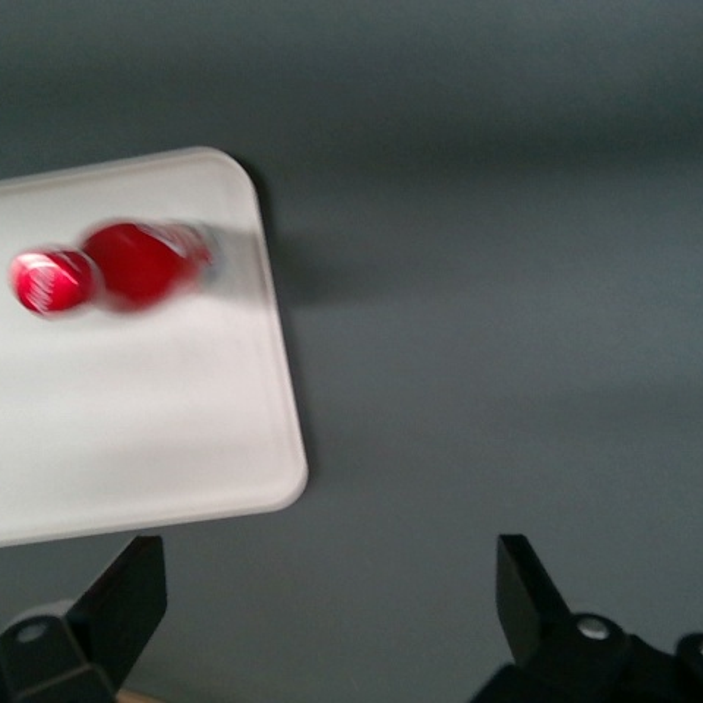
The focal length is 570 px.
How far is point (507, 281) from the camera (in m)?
0.41
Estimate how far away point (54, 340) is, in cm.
41.8
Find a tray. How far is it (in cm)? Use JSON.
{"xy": [104, 440], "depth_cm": 43.3}
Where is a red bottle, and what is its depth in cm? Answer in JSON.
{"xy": [126, 267], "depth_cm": 27.1}
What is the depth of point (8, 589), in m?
0.46
